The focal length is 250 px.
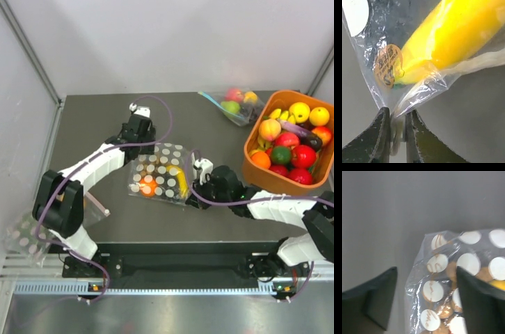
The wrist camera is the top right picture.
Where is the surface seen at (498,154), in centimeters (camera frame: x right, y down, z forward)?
(5.1, 5.0, 17.5)

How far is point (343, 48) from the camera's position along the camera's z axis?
0.230m

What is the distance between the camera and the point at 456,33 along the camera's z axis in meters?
0.139

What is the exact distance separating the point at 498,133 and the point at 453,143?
33 millimetres

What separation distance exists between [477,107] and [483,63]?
35 millimetres

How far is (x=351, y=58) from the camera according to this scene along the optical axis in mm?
226

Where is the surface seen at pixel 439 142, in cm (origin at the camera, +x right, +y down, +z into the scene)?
(0.6, 2.3, 9.3)

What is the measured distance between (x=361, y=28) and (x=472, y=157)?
0.402 ft

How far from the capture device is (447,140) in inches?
7.48

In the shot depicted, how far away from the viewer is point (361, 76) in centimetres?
22.1

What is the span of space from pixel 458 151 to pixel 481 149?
0.056ft

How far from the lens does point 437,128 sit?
0.634 feet

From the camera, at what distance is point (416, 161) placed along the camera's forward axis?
7.6cm

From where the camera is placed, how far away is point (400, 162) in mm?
206

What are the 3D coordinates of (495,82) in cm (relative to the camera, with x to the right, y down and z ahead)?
(5.0, 0.1, 17.6)

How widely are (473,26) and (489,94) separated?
58mm

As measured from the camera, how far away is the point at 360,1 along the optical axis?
0.176m
